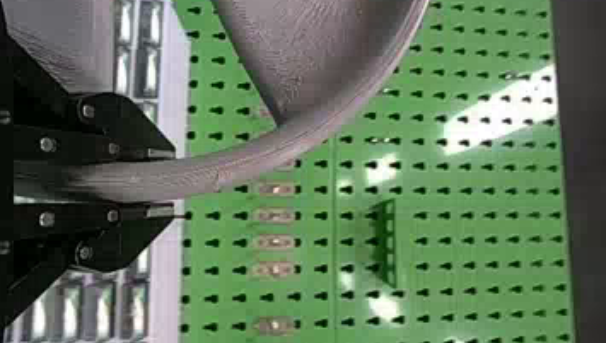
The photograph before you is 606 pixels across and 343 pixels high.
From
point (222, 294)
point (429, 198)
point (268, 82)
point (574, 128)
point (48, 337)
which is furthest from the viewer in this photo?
point (574, 128)

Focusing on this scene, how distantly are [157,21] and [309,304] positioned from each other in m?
0.54

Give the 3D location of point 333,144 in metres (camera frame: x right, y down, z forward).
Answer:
(0.061, -0.053, 0.721)

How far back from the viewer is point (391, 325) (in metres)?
0.68

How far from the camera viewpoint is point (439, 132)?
2.432 feet

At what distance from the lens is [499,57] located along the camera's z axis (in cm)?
77.5

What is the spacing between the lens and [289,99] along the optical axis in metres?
0.16

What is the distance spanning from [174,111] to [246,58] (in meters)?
0.51

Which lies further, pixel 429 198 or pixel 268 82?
pixel 429 198

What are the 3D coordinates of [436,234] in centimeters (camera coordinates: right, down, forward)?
(26.4, 12.5, 71.1)

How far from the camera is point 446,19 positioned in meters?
0.78

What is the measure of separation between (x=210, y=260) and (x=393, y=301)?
1.150 feet

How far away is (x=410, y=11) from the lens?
15.9 cm

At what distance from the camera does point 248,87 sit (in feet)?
2.40

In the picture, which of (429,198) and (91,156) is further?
(429,198)

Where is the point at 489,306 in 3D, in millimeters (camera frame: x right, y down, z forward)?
(369, 267, 700)

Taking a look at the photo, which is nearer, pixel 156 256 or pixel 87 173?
pixel 87 173

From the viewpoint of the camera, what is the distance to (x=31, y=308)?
1.623 ft

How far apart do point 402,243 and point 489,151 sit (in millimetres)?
292

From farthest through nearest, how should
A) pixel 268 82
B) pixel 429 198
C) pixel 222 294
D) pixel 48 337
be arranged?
pixel 429 198 > pixel 222 294 > pixel 48 337 > pixel 268 82

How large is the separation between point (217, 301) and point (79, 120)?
61.8 centimetres

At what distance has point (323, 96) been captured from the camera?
0.542 ft

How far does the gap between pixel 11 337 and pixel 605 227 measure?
44.94 inches
